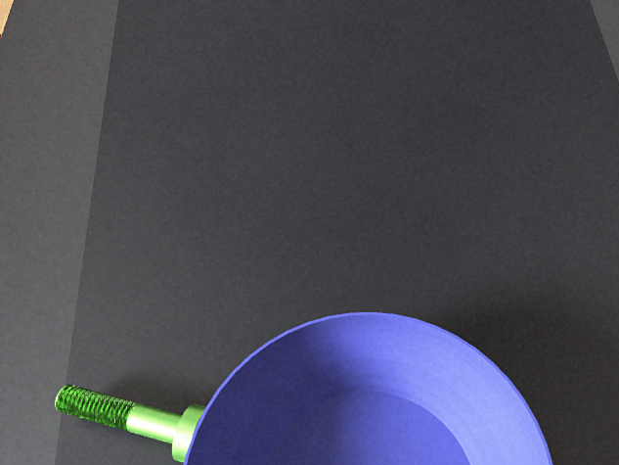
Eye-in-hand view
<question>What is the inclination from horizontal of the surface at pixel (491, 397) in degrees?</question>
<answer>64</answer>
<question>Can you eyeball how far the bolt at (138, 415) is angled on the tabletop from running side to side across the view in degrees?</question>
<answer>17</answer>
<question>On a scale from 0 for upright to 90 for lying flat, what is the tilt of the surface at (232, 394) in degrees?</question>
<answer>19</answer>
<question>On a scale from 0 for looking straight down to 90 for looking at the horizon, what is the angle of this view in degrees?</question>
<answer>30</answer>
